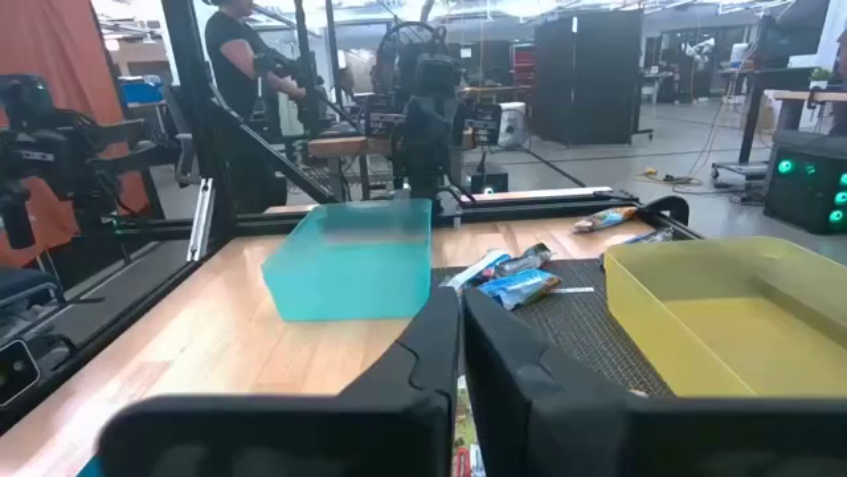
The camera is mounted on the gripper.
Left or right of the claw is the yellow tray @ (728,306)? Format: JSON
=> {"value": "right"}
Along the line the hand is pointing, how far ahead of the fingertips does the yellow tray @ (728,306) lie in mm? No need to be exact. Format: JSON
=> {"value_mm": 287}
